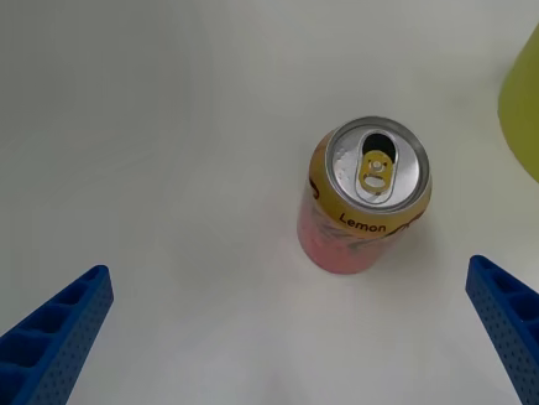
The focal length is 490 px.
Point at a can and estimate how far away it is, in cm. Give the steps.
Location: (359, 188)
Endpoints: (316, 149), (398, 233)
Apparent size = √((398 - 316)² + (233 - 149)²) = 117 px
Real size ≈ 6.0 cm
Depth = focal length × real size / apparent size = 490 × 6.0 / 117 = 25.1 cm
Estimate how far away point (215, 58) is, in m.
0.42
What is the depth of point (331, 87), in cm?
41.9
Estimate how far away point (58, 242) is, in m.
0.33
